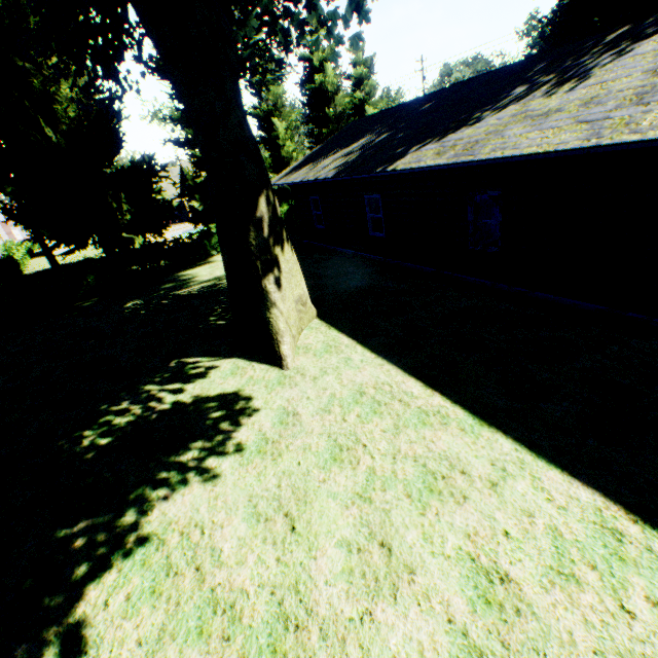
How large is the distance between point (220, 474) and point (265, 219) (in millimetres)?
5676

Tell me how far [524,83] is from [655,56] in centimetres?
321

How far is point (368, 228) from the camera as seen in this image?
45.3ft

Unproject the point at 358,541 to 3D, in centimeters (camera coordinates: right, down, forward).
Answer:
(37, 266, 412)

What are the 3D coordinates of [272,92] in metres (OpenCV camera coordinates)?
(-3.82, -16.14, 22.41)

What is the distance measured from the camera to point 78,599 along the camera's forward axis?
4.15m

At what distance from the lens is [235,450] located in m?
5.89

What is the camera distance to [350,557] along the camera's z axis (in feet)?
13.0

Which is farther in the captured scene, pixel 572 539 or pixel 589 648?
pixel 572 539

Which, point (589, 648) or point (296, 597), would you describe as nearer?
point (589, 648)

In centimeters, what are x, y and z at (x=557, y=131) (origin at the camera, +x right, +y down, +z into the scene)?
(436, -377, 627)

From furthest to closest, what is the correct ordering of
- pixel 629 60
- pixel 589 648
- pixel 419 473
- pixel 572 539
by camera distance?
pixel 629 60, pixel 419 473, pixel 572 539, pixel 589 648

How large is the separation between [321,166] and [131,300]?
1122 cm

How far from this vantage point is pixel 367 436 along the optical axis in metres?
5.59

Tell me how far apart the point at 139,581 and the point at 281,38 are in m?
15.6

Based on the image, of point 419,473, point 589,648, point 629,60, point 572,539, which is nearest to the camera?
point 589,648

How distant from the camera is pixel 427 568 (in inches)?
146

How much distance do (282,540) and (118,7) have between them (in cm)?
1575

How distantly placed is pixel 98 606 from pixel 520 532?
5.19 metres

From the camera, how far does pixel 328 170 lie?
13.4 m

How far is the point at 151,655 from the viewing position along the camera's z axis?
3504 mm

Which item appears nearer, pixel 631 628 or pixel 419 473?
pixel 631 628

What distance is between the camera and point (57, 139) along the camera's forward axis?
65.4 feet
